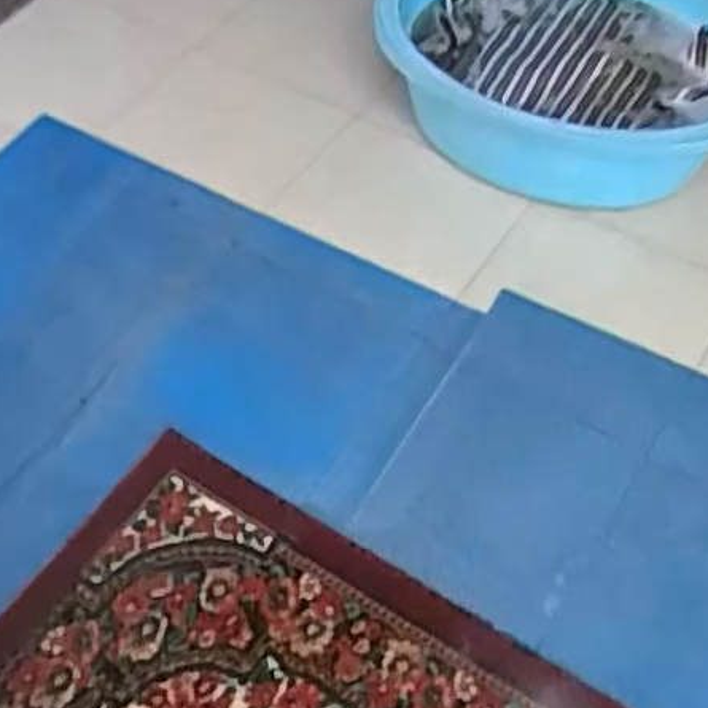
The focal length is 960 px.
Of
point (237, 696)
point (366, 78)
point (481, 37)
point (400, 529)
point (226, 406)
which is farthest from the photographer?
point (366, 78)

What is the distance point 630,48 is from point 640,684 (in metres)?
1.121

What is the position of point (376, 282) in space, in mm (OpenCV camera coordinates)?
(39, -123, 1672)

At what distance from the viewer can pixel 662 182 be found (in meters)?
1.575

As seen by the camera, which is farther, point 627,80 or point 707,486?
point 627,80

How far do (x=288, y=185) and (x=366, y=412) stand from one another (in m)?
0.637

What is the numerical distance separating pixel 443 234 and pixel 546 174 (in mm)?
245

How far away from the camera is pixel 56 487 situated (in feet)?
5.054

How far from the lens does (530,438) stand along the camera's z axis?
148.4 centimetres

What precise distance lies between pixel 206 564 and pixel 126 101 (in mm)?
1148

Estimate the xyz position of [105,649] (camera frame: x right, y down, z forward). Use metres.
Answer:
(-0.334, 0.398, 1.282)

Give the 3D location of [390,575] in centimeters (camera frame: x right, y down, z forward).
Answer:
(5.1, 31.1, 134.1)

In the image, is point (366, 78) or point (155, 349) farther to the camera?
point (366, 78)

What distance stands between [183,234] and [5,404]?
0.422 metres

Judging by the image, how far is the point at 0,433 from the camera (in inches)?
62.55

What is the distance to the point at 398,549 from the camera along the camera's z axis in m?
1.389

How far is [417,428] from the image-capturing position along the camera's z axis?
1534 mm

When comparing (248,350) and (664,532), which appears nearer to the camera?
(664,532)

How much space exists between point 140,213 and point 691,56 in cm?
101.0

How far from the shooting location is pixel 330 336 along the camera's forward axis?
5.370 ft

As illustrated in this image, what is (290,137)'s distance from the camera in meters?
2.002

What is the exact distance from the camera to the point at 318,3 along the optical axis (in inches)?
78.23

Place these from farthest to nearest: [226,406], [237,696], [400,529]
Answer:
[226,406] > [400,529] > [237,696]
